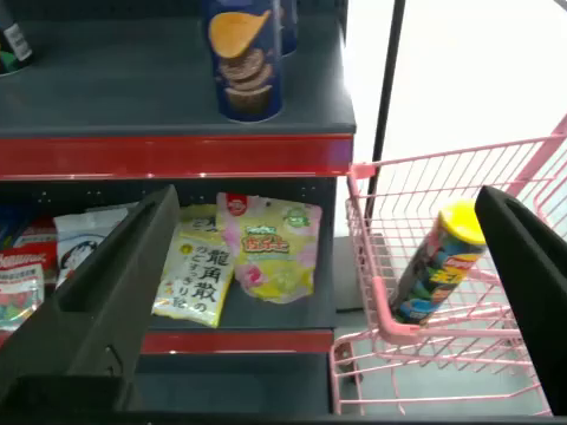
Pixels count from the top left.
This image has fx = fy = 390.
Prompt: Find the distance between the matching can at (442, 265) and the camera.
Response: approximately 46.1 cm

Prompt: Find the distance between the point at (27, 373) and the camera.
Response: approximately 6.5 cm

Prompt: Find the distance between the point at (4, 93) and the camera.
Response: approximately 43.8 cm

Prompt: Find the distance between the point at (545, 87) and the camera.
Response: approximately 227.5 cm

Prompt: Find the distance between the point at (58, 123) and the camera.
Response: approximately 38.5 cm

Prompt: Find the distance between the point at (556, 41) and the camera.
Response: approximately 264.6 cm

